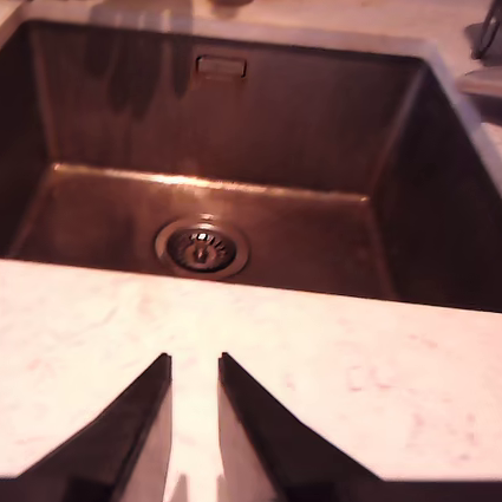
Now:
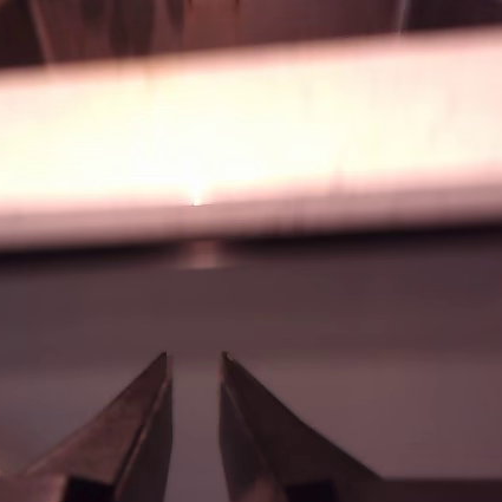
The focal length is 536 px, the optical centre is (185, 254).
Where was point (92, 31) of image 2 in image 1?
[92, 79]
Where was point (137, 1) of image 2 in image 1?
[143, 61]
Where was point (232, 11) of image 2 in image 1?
[235, 87]
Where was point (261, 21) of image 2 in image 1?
[262, 102]
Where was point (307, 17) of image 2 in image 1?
[308, 106]
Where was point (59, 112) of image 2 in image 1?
[58, 348]
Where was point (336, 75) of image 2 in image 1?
[322, 345]
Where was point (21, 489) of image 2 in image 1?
on the gripper
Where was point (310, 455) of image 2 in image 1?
on the gripper
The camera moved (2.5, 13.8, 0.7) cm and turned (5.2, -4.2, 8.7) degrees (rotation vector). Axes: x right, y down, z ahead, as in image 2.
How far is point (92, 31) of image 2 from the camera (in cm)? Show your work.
Same point in image 1: (92, 79)
Lens distortion: small
Without the rotation = (92, 79) rotated by (-5.2, 4.2, -8.7) degrees = (113, 145)
Shift in y = 145 - 31 = 114 px
Pixels from centre = 145 - 254 = -109 px
Depth = (focal length * move down - pixels from centre * move ahead) / shift = (536 * 13.8 - (-109) * 0.7) / 114 = (7396.8 - (-76.3)) / 114 = 7473.1 / 114 = 65.6 cm
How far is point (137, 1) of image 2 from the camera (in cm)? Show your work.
Same point in image 1: (143, 61)
Lens distortion: small
Without the rotation = (143, 61) rotated by (-5.2, 4.2, -8.7) degrees = (159, 120)
Shift in y = 120 - 1 = 119 px
Pixels from centre = 120 - 254 = -134 px
Depth = (focal length * move down - pixels from centre * move ahead) / shift = (536 * 13.8 - (-134) * 0.7) / 119 = (7396.8 - (-93.8)) / 119 = 7490.6 / 119 = 62.9 cm
